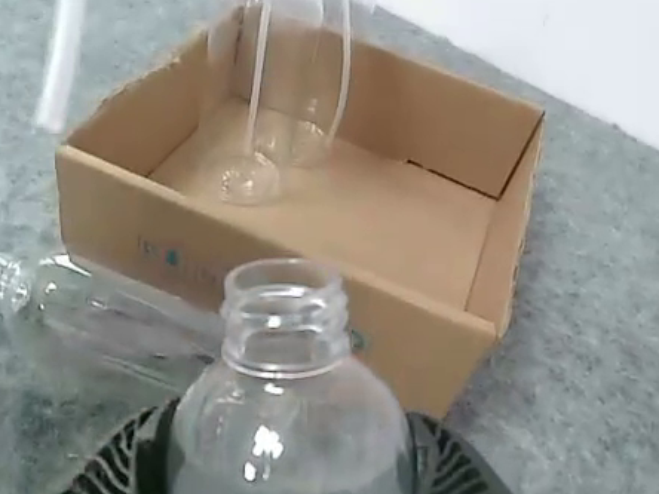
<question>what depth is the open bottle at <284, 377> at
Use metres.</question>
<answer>0.116 m.</answer>
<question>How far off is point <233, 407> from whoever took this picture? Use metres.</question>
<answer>0.115 m.</answer>
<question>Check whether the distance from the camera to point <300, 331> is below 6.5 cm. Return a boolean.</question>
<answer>False</answer>
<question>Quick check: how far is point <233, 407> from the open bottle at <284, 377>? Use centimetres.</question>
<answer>1.0 cm.</answer>
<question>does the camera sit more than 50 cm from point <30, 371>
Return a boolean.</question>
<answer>False</answer>
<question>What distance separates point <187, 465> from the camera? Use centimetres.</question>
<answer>11.4 cm.</answer>
